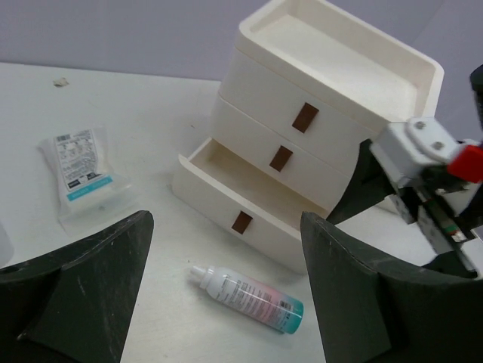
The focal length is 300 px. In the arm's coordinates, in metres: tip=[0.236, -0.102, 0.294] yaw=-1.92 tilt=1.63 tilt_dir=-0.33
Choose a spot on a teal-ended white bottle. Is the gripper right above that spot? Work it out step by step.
Teal-ended white bottle: pixel (235, 290)
Spot straight below the gripper: (156, 352)
Gap right in the image ≈ 0.084 m
Gap up in the image ≈ 0.069 m
Image right, in the arm's axes = (cos(yaw), sin(yaw)) = (cos(-1.92), sin(-1.92)) = (-0.342, -0.940)
Image up, in the arm's axes = (-sin(yaw), cos(yaw)) = (0.940, -0.342)
Move = gap right × image right + gap up × image up = 0.084 × (-0.342, -0.940) + 0.069 × (0.940, -0.342) = (0.036, -0.103) m
New position = tip + move = (0.236, -0.102) + (0.036, -0.103) = (0.272, -0.205) m
Length of the move = √(0.036² + (-0.103)²) = 0.109 m
Lined up (within 0.02 m)? 0.109 ≥ 0.02, so no
